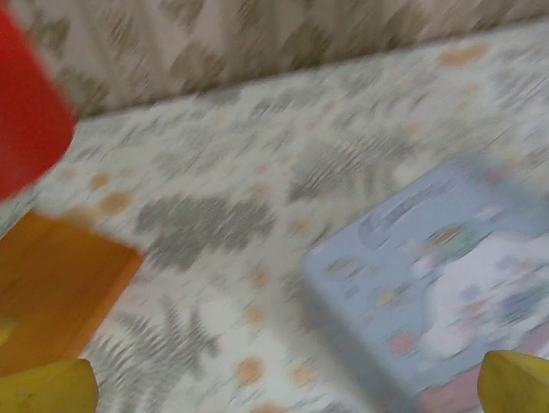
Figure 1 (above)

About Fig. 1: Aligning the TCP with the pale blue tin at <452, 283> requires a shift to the right.
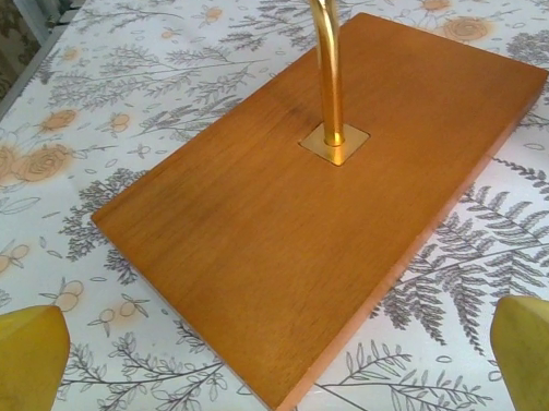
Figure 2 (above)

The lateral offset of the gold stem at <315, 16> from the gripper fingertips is 1.5 centimetres to the right.
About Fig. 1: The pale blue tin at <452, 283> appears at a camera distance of 23.3 centimetres.
